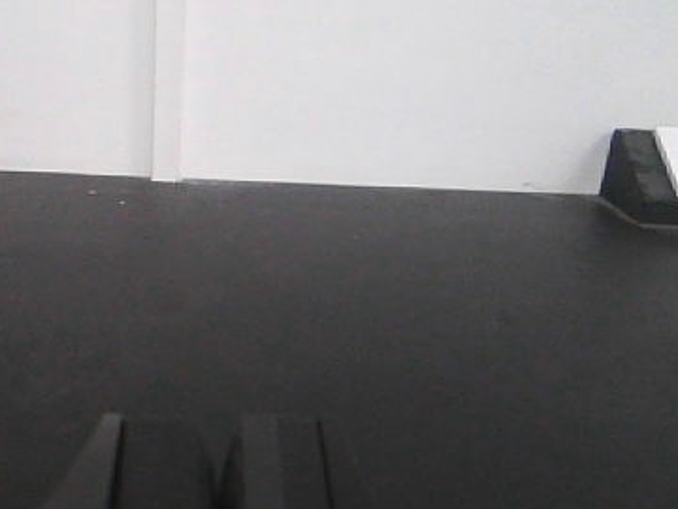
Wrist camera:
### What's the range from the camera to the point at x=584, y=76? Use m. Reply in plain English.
The point at x=584, y=76 appears at a camera distance of 0.92 meters.

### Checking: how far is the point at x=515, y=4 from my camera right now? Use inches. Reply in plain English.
Seen from the camera, the point at x=515, y=4 lies at a depth of 35 inches.

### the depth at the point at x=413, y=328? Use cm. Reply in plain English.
Looking through the camera, the point at x=413, y=328 is about 61 centimeters away.

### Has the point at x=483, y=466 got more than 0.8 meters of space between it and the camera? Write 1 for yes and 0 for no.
0

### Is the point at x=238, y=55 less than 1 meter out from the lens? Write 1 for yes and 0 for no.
1

